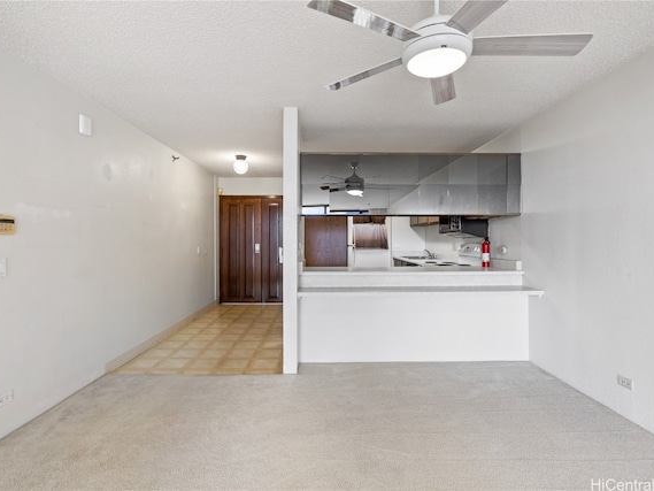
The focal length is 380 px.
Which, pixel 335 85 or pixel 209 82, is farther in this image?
pixel 209 82

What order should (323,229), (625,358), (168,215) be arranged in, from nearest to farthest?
(625,358), (168,215), (323,229)

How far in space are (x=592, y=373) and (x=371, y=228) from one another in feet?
16.9

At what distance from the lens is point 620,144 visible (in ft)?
8.87

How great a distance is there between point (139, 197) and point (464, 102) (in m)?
3.41

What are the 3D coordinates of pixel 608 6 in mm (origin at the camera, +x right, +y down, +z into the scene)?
(1476, -1255, 2009)

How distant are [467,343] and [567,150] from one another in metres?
2.01

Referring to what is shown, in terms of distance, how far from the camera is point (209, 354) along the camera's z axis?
13.3ft

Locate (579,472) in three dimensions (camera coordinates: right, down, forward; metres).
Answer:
(1.33, 1.20, 2.02)

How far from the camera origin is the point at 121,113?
350cm

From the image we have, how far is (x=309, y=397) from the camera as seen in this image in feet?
9.63

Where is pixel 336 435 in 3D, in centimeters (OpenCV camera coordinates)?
(6, 120, 237)

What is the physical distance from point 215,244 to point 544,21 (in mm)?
6045

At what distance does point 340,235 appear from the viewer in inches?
305

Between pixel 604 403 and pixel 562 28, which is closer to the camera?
pixel 562 28

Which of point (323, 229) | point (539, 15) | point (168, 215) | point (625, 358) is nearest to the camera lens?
point (539, 15)

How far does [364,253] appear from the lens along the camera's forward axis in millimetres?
7785

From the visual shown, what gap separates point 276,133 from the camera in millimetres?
4228

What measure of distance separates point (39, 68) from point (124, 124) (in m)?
1.14

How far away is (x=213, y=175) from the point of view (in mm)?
6810

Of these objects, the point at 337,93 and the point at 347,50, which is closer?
the point at 347,50

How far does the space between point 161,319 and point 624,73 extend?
502 centimetres

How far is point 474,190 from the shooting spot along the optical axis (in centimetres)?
406
